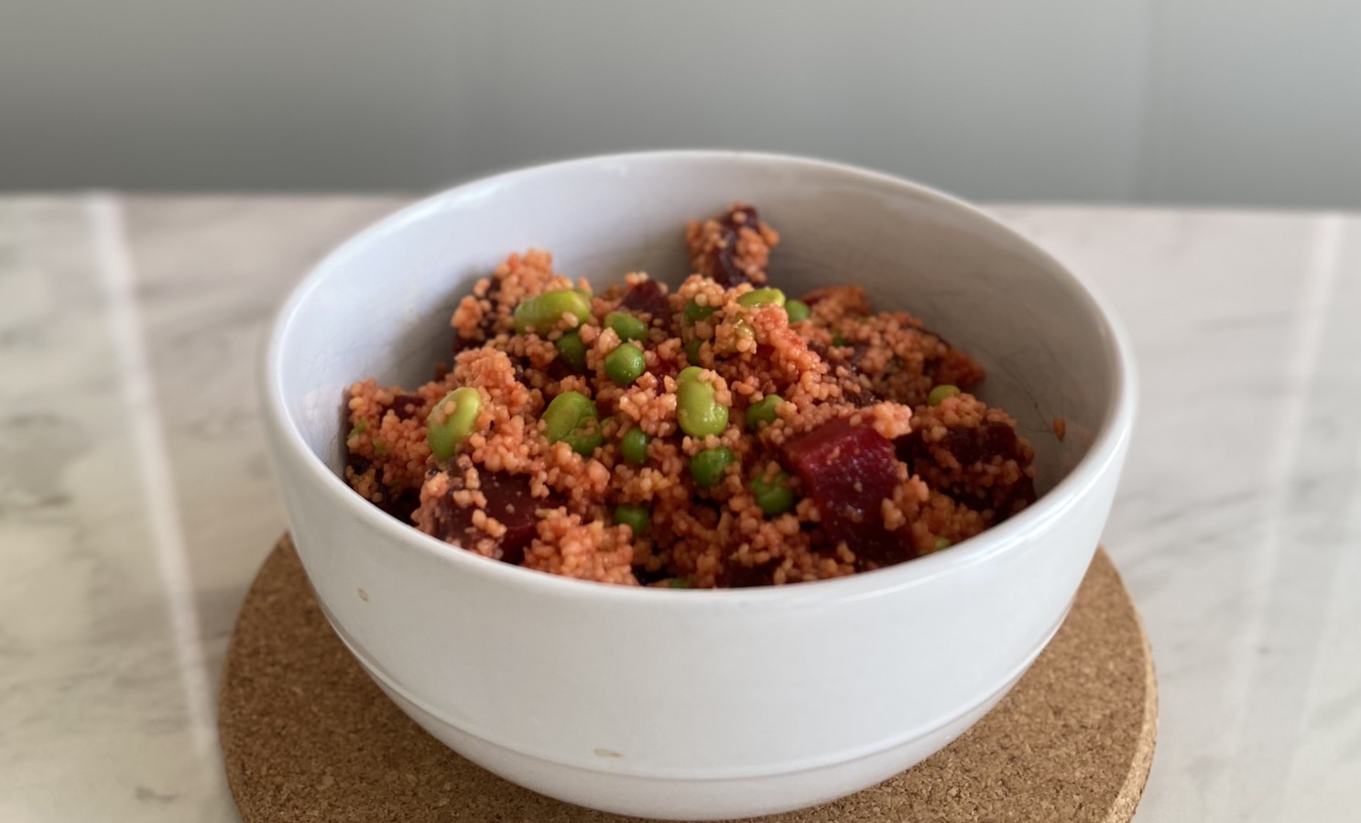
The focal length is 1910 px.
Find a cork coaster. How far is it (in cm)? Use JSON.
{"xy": [408, 775], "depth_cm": 37.4}
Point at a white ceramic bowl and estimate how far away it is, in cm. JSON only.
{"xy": [699, 648], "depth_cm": 31.3}
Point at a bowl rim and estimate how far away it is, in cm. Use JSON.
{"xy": [708, 599], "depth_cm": 30.9}
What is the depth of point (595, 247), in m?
0.447
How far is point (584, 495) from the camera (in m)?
0.360
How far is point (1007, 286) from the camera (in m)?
0.412
